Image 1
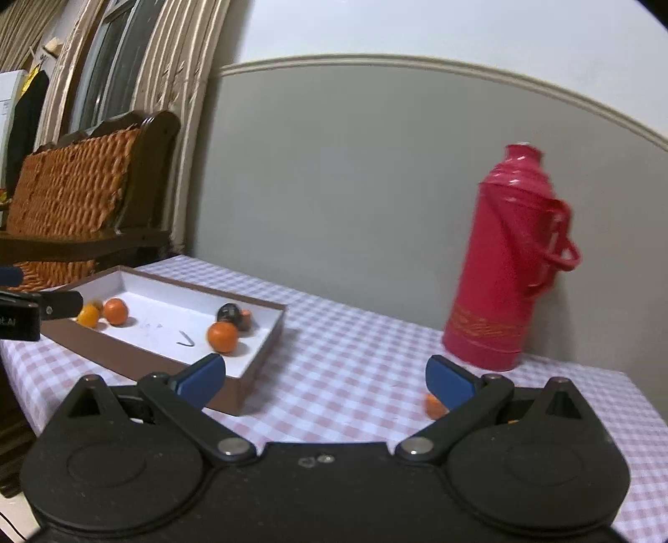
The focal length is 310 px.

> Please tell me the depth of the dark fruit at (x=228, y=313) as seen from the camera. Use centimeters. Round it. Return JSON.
{"estimate_cm": 42}
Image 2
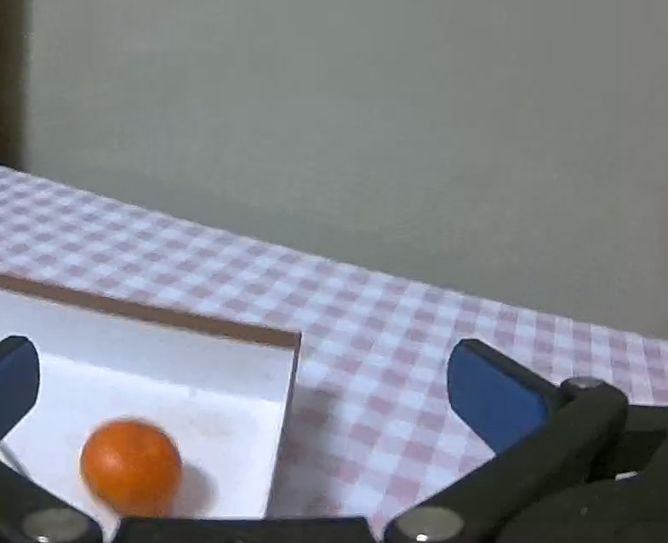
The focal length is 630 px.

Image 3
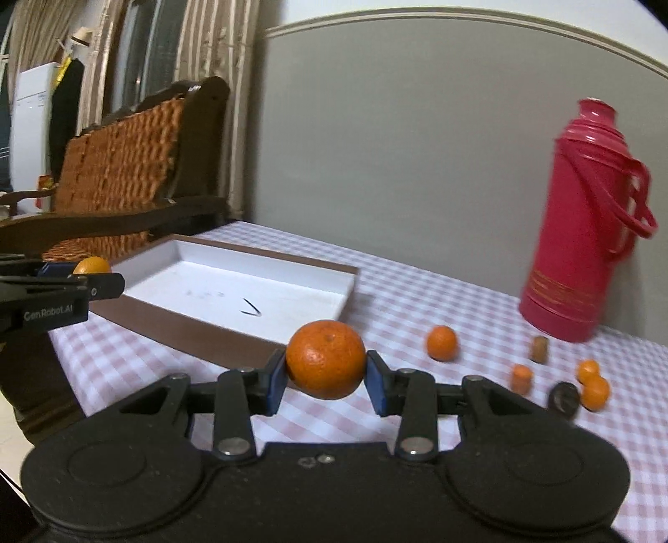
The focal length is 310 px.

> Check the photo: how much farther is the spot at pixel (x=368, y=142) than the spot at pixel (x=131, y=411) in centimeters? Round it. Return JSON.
{"estimate_cm": 55}
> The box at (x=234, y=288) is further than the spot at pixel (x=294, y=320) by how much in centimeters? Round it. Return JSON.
{"estimate_cm": 6}
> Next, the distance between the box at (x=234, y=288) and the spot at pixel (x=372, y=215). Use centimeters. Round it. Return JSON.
{"estimate_cm": 36}
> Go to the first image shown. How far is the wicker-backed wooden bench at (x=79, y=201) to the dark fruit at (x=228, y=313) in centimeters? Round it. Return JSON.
{"estimate_cm": 76}
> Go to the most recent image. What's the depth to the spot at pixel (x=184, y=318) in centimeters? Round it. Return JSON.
{"estimate_cm": 27}
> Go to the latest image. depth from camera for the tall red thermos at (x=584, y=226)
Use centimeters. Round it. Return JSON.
{"estimate_cm": 31}
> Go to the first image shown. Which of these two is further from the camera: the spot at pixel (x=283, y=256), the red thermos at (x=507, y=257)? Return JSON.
{"estimate": "spot at pixel (x=283, y=256)"}
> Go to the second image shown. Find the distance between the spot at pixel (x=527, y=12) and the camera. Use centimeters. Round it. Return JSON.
{"estimate_cm": 45}
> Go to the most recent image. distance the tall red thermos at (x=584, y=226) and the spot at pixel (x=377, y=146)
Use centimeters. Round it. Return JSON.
{"estimate_cm": 44}
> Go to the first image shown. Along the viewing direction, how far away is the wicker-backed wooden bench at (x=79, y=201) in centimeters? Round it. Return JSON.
{"estimate_cm": 71}
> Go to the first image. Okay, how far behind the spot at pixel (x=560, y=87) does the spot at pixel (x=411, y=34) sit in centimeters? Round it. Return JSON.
{"estimate_cm": 12}
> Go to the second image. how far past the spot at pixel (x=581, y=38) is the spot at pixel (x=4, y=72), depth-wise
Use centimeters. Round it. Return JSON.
{"estimate_cm": 20}
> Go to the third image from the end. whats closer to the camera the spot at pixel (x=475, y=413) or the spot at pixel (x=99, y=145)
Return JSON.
{"estimate": "spot at pixel (x=475, y=413)"}
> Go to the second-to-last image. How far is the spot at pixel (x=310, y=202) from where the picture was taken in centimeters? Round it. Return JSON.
{"estimate_cm": 57}
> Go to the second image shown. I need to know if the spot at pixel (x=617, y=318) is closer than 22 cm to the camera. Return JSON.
{"estimate": false}
